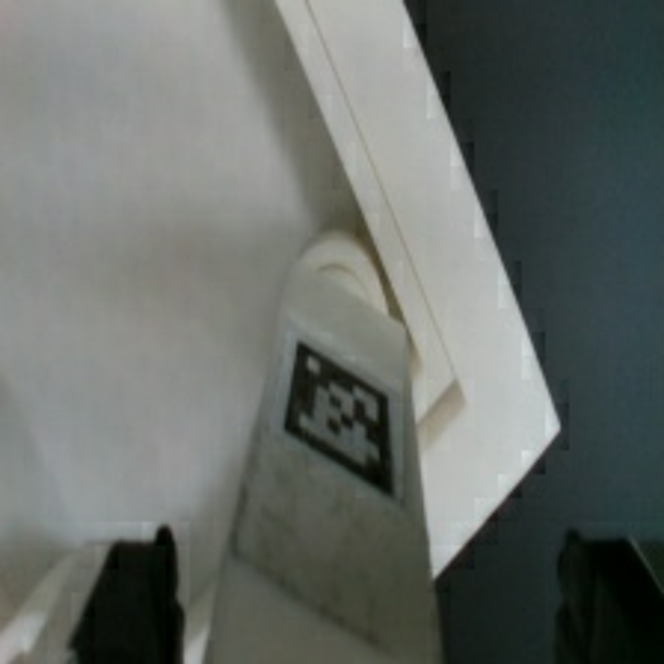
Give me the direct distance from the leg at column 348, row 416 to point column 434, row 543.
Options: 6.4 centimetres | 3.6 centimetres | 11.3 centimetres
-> 6.4 centimetres
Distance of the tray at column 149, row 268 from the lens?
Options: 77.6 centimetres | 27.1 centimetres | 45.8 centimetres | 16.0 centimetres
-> 16.0 centimetres
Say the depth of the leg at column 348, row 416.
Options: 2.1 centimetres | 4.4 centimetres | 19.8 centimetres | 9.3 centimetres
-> 9.3 centimetres
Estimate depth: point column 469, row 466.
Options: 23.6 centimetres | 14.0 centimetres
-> 14.0 centimetres
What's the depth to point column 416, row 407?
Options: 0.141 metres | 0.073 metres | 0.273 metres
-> 0.141 metres
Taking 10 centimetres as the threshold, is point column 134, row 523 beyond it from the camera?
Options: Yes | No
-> Yes
